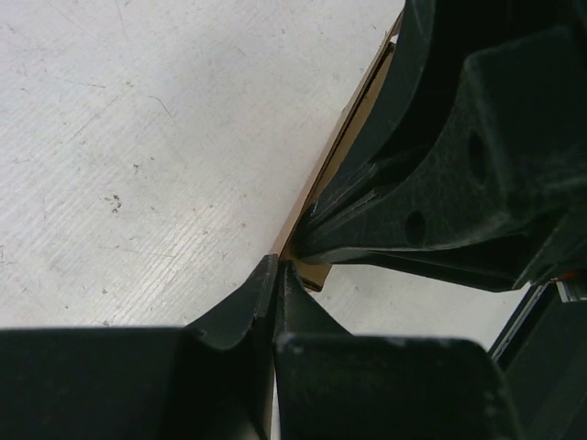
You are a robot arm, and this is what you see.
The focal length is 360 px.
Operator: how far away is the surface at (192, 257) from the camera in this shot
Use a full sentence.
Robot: The estimated depth of the surface at (192, 257) from the camera is 230 millimetres.
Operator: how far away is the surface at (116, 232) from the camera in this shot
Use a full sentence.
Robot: The estimated depth of the surface at (116, 232) from the camera is 224 millimetres.
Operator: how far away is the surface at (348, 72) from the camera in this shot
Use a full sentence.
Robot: The estimated depth of the surface at (348, 72) from the camera is 263 millimetres.
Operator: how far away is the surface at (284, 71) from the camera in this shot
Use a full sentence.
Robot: The estimated depth of the surface at (284, 71) from the camera is 254 millimetres.
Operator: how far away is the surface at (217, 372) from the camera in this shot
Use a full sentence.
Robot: The estimated depth of the surface at (217, 372) from the camera is 46 millimetres.
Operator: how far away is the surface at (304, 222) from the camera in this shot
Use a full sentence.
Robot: The estimated depth of the surface at (304, 222) from the camera is 165 millimetres.
